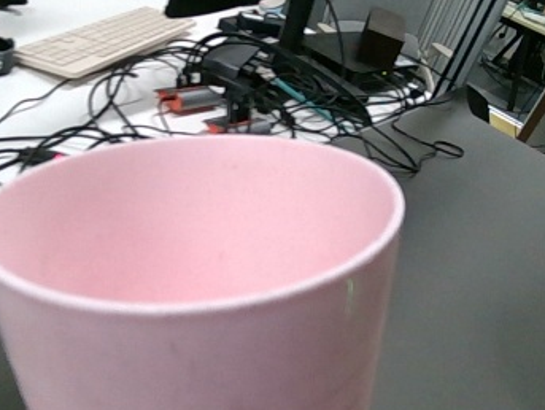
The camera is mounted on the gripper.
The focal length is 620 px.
<question>how far away is the surface at (533, 339) from the surface at (490, 402)</question>
<answer>15.1 centimeters</answer>
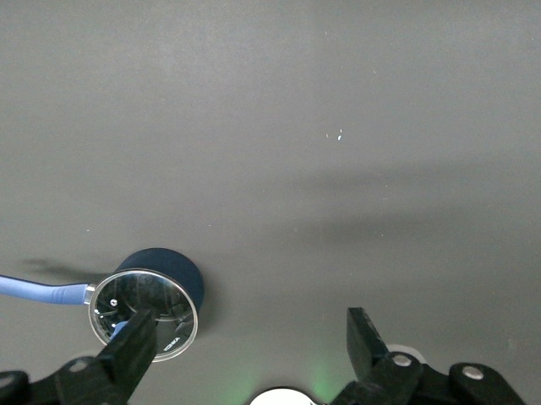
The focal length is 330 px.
<question>how far away is the surface at (230, 92) from the surface at (393, 83)</question>
<answer>23.9 centimeters</answer>
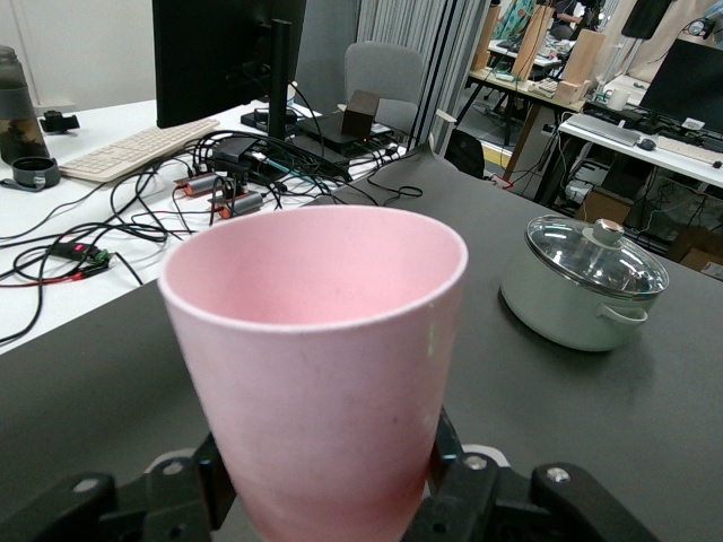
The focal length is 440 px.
<question>how far away is the surface at (44, 401) from the surface at (235, 265)</question>
<answer>52.0 centimeters</answer>
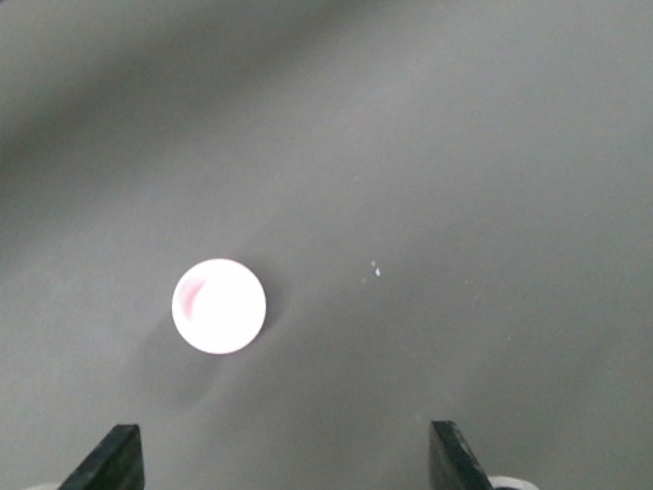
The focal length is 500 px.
<question>how far away is the surface at (41, 169) from the surface at (499, 209)</question>
<answer>49.2 centimeters</answer>
